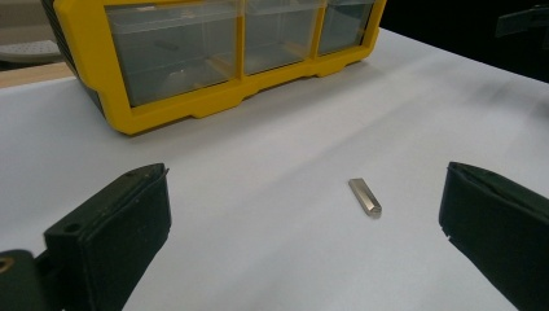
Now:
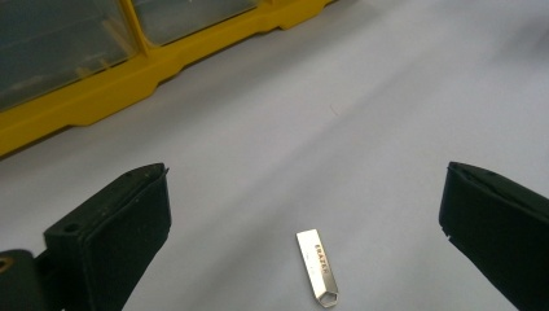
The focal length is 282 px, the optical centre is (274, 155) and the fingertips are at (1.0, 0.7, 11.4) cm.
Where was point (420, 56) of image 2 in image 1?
[413, 97]
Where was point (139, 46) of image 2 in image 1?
[238, 72]
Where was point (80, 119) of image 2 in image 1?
[196, 113]
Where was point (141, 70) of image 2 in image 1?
[236, 87]
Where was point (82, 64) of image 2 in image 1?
[197, 81]
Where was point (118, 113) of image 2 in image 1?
[216, 114]
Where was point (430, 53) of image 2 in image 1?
[420, 96]
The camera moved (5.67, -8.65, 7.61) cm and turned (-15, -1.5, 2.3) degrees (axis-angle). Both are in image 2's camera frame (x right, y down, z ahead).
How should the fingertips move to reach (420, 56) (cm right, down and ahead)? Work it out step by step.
Match in image 1: (413, 97)
Lens distortion: small
With the camera's turn undone = (413, 97) rotated by (15, 1.5, -2.3) degrees = (432, 6)
Parallax in y = 6 - 56 = -50 px
Pixels from centre = 6 - 155 = -149 px
Depth = (focal length * move down - pixels from centre * move ahead) / parallax = (282 * (-8.65) - (-149) * 7.61) / (-50) = (-2439.3 - (-1133.89)) / (-50) = -1305.41 / (-50) = 26.1 cm
Right of the camera = (x - centre x) * depth / focal length = (420 - 274) * 26.1 / 282 = 13.5 cm
Down from the camera = (y - centre y) * depth / focal length = (56 - 155) * 26.1 / 282 = -9.2 cm
Offset = (right, down, depth) - fingertips = (13.5, -9.2, 26.1) - (1.0, 0.7, 11.4) = (12.5, -9.9, 14.7) cm
Between the fingers? no
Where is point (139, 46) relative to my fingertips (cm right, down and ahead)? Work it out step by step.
Match in image 1: (238, 72)
Lens distortion: small
With the camera's turn undone = (238, 72) rotated by (15, 1.5, -2.3) degrees = (236, -15)
Parallax in x = 236 - 139 = 97 px
Pixels from centre = 236 - 274 = -38 px
Depth = (focal length * move right - pixels from centre * move ahead) / parallax = (282 * 5.67 - (-38) * 7.61) / 97 = (1598.94 - (-289.18)) / 97 = 1888.12 / 97 = 19.5 cm
Right of the camera ≈ -9.5 cm
Down from the camera ≈ -7.7 cm
Offset = (right, down, depth) - fingertips = (-9.5, -7.7, 19.5) - (1.0, 0.7, 11.4) = (-10.5, -8.4, 8.1) cm
Between the fingers? no
